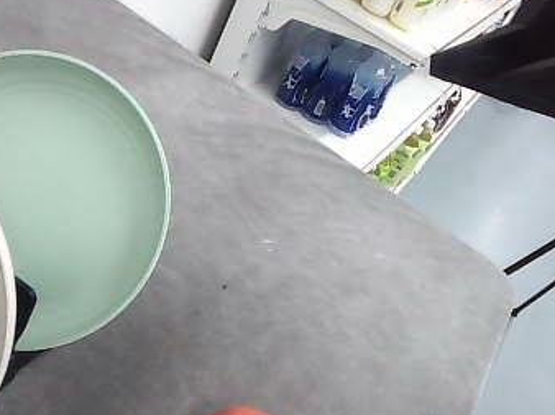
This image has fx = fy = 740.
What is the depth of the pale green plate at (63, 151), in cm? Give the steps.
Actual size ~ 19.5 cm
Edges: (0, 52), (119, 312)
Size in the image = sqrt((119 - 0)**2 + (312 - 52)**2) = 286 px
Distance = focal length * actual size / size in the image = 740 * 19.5 / 286 = 50.5 cm
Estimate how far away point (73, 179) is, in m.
0.525
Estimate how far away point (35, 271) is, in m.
0.518
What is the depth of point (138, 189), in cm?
50.8
